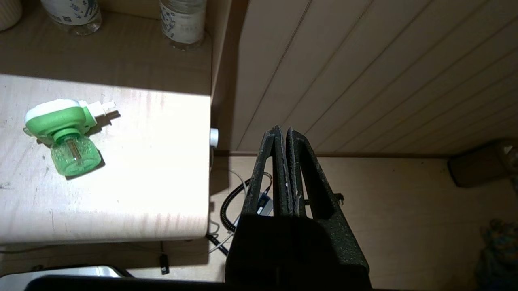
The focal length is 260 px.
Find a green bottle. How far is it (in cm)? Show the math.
Location: (60, 119)
Edges: (66, 176), (70, 99)
Apparent span = √((70 − 66)² + (176 − 99)²) = 77 px
True span ≈ 9.4 cm
Depth = focal length × true span ÷ apparent span = 260 × 9.4 ÷ 77 = 31.7 cm
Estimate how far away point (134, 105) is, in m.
0.394
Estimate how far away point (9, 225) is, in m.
0.296
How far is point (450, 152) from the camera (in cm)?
164.0
